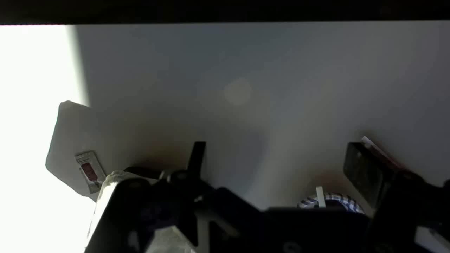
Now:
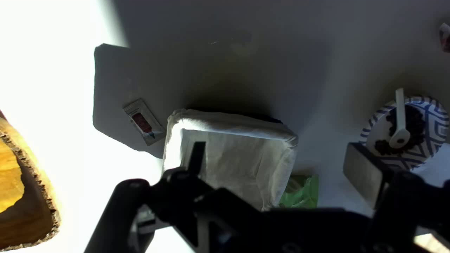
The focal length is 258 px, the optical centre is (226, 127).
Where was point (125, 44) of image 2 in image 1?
[87, 104]
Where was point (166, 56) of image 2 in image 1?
[121, 119]
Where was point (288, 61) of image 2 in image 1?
[228, 143]
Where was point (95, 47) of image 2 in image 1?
[61, 102]
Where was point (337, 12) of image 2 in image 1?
[273, 112]
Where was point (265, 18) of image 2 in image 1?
[211, 105]
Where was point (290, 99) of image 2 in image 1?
[227, 175]
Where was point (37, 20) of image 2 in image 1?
[15, 72]
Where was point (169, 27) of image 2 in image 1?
[128, 98]
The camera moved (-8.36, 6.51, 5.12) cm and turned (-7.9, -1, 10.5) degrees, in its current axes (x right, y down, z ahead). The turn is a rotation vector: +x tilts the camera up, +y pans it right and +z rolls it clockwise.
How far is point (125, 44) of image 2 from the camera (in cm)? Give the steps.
In image 1: (87, 104)
Lens distortion: small
Corrected for the turn = (87, 104) rotated by (7.9, 1, -10.5) degrees = (86, 94)
Parallax in y = 94 - 44 = 50 px
Pixels from centre = 94 - 127 = -33 px
Depth = (focal length * move down - pixels from centre * move ahead) / parallax = (258 * 6.51 - (-33) * 5.12) / 50 = (1679.58 - (-168.96)) / 50 = 1848.54 / 50 = 37.0 cm
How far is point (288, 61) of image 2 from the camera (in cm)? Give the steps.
In image 1: (228, 143)
Lens distortion: small
Corrected for the turn = (228, 143) rotated by (7.9, 1, -10.5) degrees = (232, 107)
Parallax in x = 232 - 288 = -56 px
Pixels from centre = 232 - 226 = 6 px
Depth = (focal length * move right - pixels from centre * move ahead) / parallax = (258 * (-8.36) - 6 * 5.12) / (-56) = (-2156.88 - 30.72) / (-56) = -2187.6 / (-56) = 39.1 cm
